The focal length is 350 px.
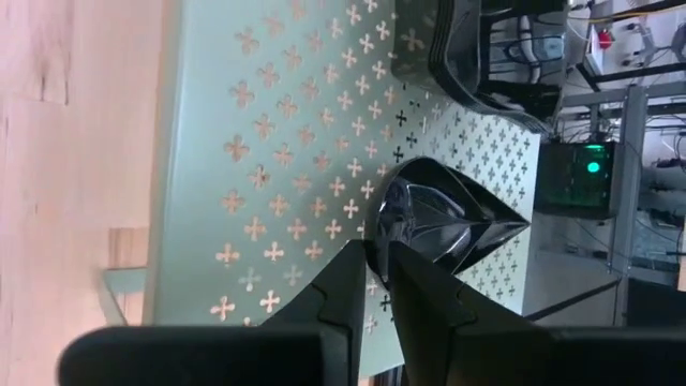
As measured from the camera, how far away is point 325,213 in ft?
0.416

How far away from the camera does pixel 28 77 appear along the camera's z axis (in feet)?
0.606

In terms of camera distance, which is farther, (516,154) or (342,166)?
(516,154)

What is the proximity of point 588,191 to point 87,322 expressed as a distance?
2729 millimetres

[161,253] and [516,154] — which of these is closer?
[161,253]

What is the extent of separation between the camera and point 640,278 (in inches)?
94.54

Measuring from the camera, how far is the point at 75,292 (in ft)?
0.669

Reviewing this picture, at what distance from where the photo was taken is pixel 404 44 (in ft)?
0.444

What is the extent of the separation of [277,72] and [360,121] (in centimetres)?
3.8

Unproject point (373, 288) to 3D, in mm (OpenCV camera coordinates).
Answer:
(12, 38, 144)

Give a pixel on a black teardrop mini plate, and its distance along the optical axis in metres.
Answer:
(445,219), 0.136 metres

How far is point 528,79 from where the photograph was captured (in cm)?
15.0

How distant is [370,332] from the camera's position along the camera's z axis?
0.145m

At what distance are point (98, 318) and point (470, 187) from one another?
229mm

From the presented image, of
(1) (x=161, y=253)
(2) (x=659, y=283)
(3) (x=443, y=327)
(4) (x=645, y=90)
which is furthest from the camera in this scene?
(2) (x=659, y=283)

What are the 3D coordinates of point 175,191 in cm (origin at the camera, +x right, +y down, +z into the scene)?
(-4.6, -0.1, 9.4)

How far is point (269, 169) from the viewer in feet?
0.366

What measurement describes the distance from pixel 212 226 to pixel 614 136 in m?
2.845
